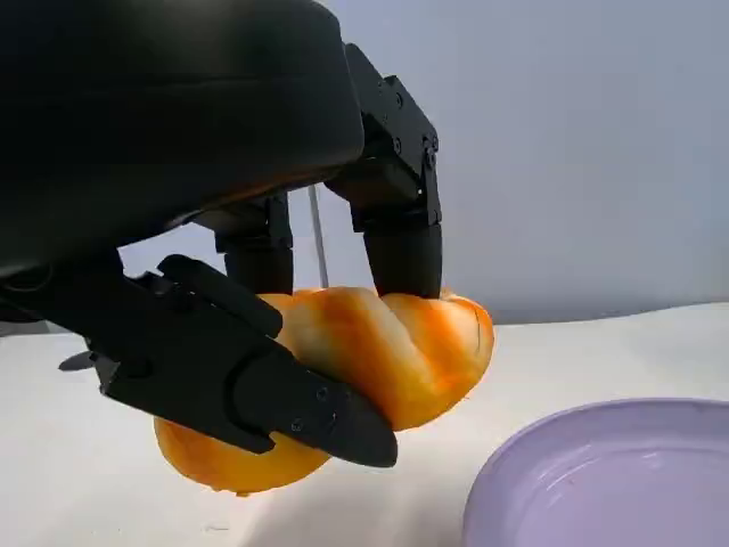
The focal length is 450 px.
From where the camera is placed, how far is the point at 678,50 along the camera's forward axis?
36.1 cm

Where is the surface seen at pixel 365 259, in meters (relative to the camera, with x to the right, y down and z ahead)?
(-0.006, -0.017, 0.466)

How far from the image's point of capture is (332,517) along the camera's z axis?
8.19 inches

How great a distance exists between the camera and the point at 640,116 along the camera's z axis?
381mm

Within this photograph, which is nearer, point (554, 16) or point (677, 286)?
point (554, 16)

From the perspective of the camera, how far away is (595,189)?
40.7cm

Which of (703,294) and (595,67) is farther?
(703,294)

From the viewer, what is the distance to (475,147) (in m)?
0.41

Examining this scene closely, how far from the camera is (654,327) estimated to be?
0.39m

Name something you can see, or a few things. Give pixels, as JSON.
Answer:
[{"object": "bread", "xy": [393, 348]}]

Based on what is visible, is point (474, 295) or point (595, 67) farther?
point (474, 295)

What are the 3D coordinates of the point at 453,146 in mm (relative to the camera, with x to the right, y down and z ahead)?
(77, -119, 414)

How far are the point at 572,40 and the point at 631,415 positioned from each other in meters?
0.31

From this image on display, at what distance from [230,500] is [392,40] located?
1.229 ft

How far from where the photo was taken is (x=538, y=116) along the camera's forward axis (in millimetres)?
394

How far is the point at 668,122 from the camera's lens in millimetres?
379

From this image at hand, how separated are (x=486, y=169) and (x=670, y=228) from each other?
0.578 feet

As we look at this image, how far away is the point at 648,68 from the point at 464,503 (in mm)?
372
